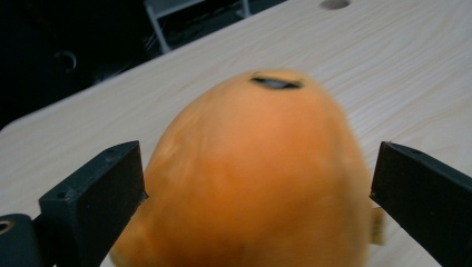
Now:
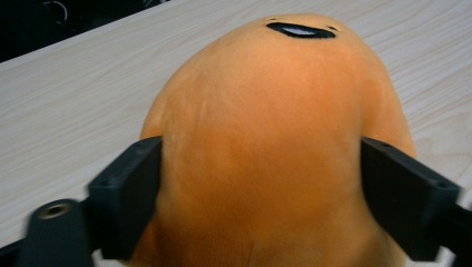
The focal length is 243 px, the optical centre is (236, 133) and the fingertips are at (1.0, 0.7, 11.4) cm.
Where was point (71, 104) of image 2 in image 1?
[85, 150]
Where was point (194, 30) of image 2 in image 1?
[189, 78]
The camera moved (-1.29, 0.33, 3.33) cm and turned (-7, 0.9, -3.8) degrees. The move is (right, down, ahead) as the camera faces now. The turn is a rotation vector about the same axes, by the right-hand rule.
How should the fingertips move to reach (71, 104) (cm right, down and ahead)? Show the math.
Same point in image 1: (85, 150)
Lens distortion: small
With the camera's turn undone = (85, 150) rotated by (7, -0.9, 3.8) degrees = (80, 110)
Shift in x = 80 - 71 = 9 px, too small to triangulate
Depth ≈ 24.4 cm
Right of the camera ≈ -16.7 cm
Down from the camera ≈ -3.0 cm
Offset = (right, down, depth) - fingertips = (-16.7, -3.0, 24.4) - (1.0, 0.7, 11.4) = (-17.7, -3.7, 13.0) cm
Between the fingers? no
